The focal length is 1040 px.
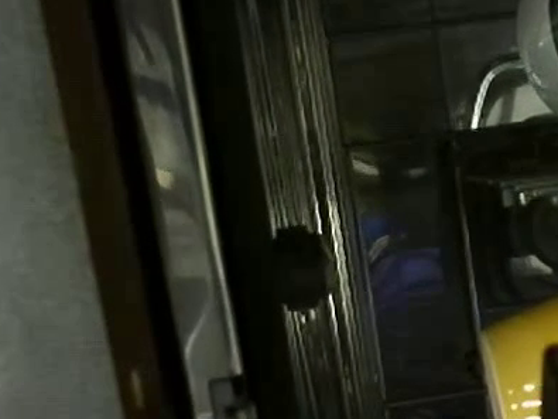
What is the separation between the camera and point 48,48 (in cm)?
20.7

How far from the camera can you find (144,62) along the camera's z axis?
0.238m

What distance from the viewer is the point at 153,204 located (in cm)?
23.6

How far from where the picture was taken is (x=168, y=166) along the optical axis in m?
0.242

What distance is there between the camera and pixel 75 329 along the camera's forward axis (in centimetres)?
21.0

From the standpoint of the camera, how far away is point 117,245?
220mm

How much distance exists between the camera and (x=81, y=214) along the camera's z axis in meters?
0.209

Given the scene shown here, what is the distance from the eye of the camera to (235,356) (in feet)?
0.837
